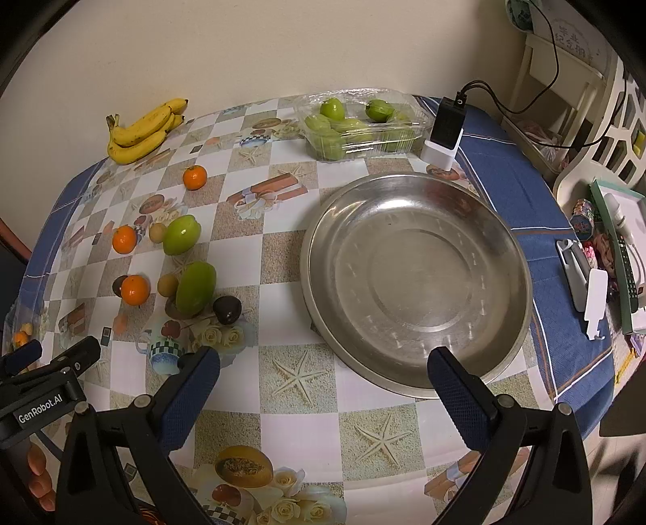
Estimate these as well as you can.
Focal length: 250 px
distance camera the spot at (251,475) ~0.150 m
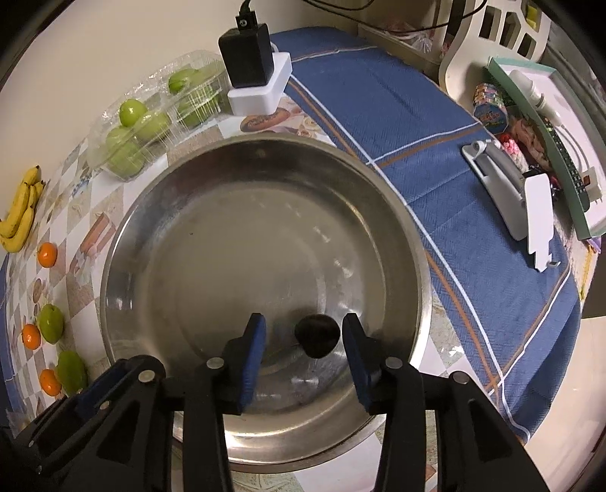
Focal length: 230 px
distance camera the spot at (288,401) ~0.134 m
